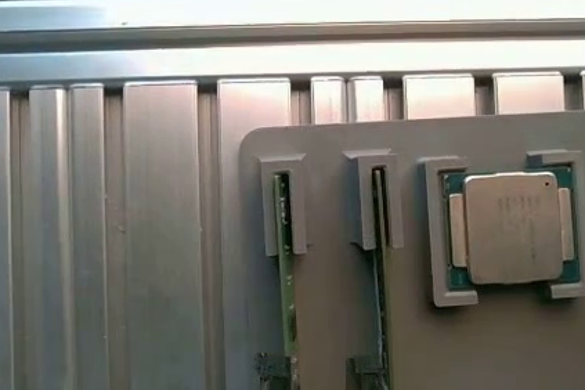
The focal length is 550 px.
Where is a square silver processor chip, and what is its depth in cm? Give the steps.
Pixel: (511, 208)
Edge pixels: (511, 173), (515, 282)
Apparent span = √((515 − 511)² + (282 − 173)²) = 109 px
Physical span ≈ 4.3 cm
Distance from the camera = focal length × physical span / apparent span = 550 × 4.3 / 109 = 21.7 cm
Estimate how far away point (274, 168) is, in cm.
20.3
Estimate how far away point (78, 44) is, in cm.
23.4
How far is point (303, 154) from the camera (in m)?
0.227
